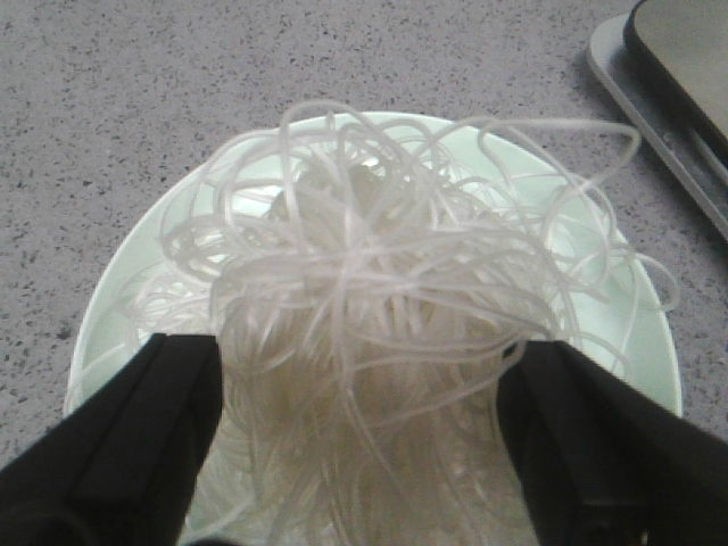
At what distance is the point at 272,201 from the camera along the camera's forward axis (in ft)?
0.51

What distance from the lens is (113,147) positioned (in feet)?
0.78

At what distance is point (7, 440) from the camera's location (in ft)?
0.59

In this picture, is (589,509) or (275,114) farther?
(275,114)

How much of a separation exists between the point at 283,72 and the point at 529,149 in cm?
11.5

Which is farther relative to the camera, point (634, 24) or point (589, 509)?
point (634, 24)

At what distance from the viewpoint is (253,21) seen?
0.27 m

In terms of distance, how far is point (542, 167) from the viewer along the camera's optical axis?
0.20 m

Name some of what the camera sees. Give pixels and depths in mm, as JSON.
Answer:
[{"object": "vermicelli", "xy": [387, 296], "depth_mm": 120}, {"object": "plate", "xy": [125, 274], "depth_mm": 188}]

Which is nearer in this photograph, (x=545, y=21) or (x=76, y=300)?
(x=76, y=300)

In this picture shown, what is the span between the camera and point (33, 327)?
200mm

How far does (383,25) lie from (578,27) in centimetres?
9.1

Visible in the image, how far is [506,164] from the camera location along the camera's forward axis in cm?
19.8

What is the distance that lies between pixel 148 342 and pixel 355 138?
76 mm

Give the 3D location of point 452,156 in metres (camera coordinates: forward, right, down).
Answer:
(0.203, 0.032, -0.033)

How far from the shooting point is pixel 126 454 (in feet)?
0.25

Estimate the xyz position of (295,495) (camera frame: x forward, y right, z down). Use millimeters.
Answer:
(122, -15, 54)
